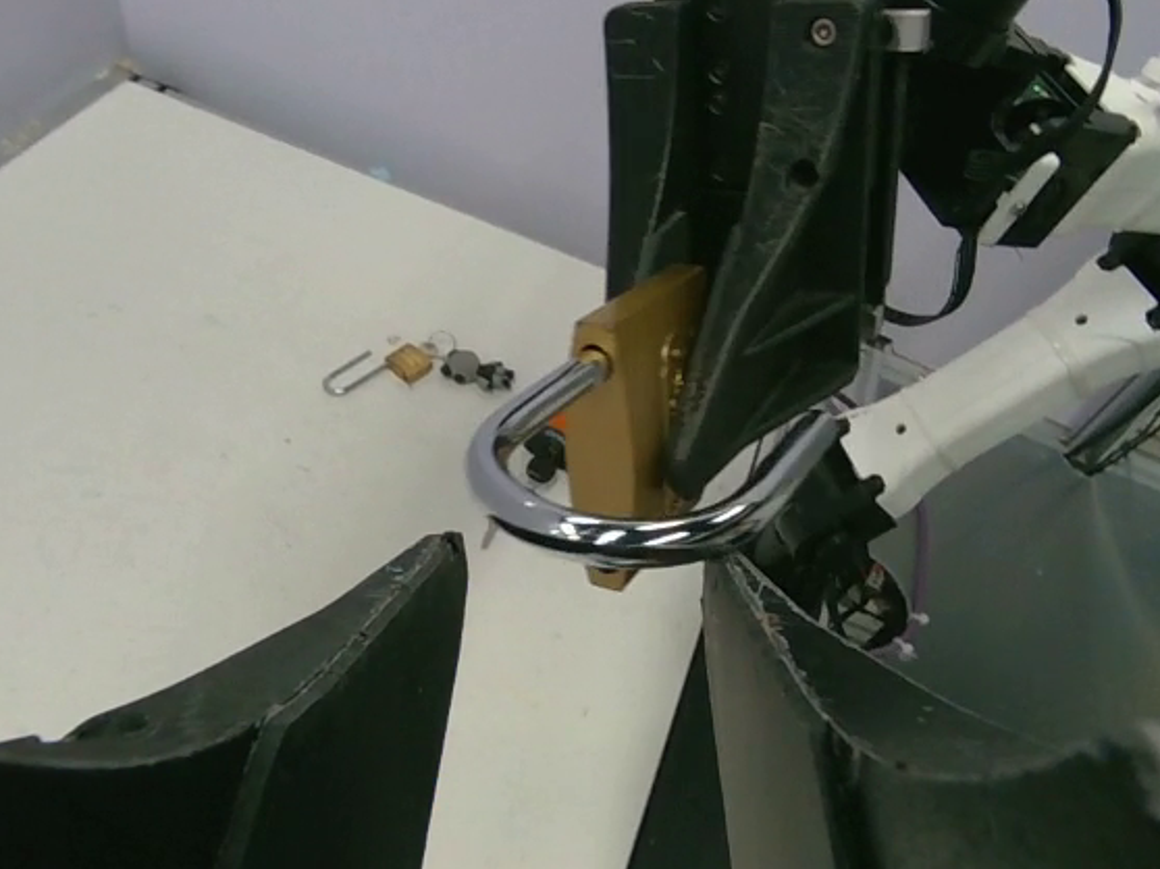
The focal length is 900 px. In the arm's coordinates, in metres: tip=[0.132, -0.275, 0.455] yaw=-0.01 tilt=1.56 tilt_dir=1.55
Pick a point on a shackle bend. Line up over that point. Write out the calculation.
Shackle bend: at (628, 527)
Spot straight below the gripper: (579, 558)
Offset right in the image ≈ 0.005 m
Offset up in the image ≈ -0.001 m
Image right, in the arm's axes = (cos(yaw), sin(yaw)) = (cos(-0.01), sin(-0.01)) = (1.000, -0.010)
Image up, in the arm's axes = (-sin(yaw), cos(yaw)) = (0.010, 1.000)
Move = offset right × image right + offset up × image up = 0.005 × (1.000, -0.010) + (-0.001) × (0.010, 1.000) = (0.005, -0.001) m
New position = tip + move = (0.132, -0.275) + (0.005, -0.001) = (0.137, -0.276) m
Length of the move = √(0.005² + (-0.001)²) = 0.005 m
Lined up already (within 0.02 m)? 0.005 < 0.02, so yes
